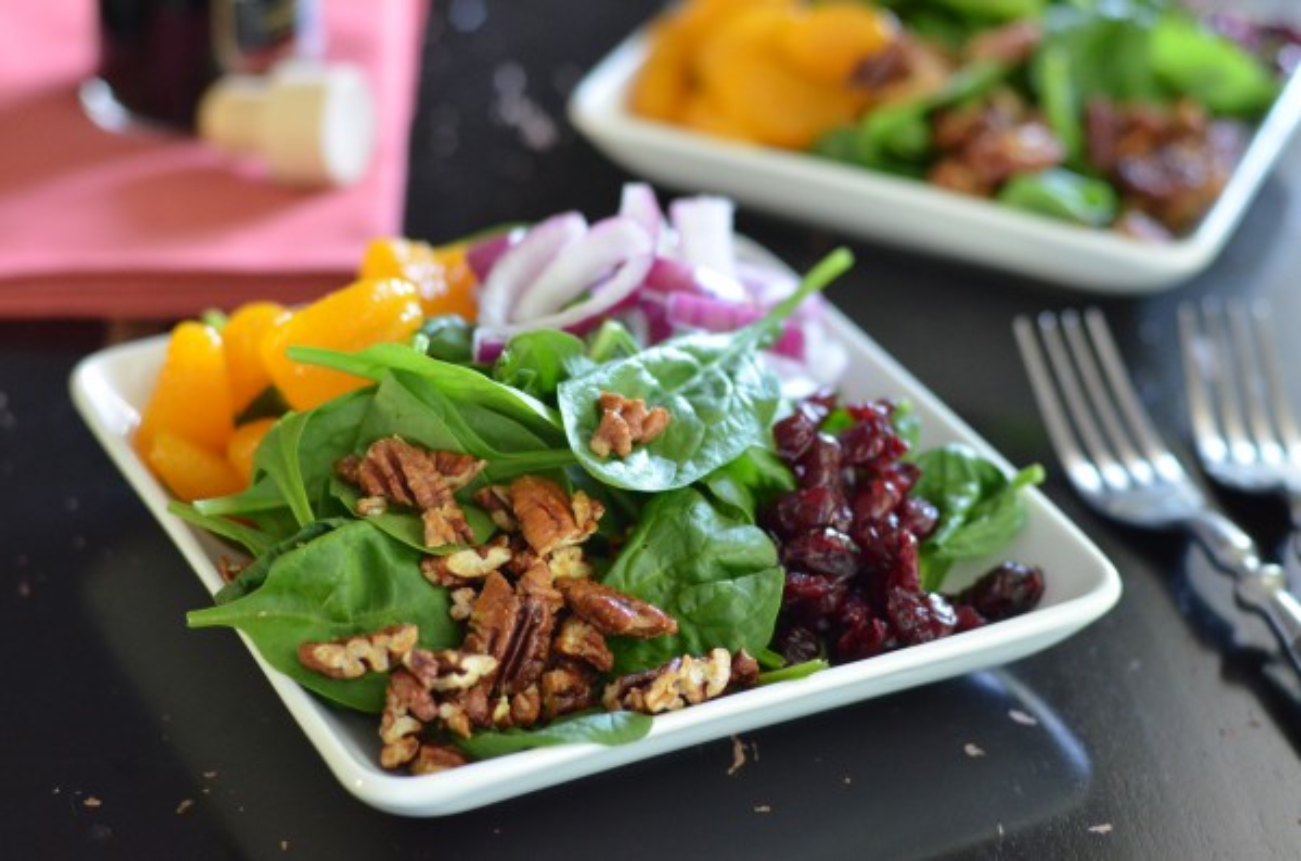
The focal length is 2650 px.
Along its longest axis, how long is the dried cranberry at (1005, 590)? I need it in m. ~0.018 meters
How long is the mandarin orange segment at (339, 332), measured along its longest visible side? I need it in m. ~0.037 meters
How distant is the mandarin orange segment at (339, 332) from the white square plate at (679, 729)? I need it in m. ~0.126 meters
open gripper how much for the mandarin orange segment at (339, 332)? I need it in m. ~0.021 meters
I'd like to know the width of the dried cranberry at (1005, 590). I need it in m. ~0.011 meters
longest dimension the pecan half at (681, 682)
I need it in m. ~0.032 meters
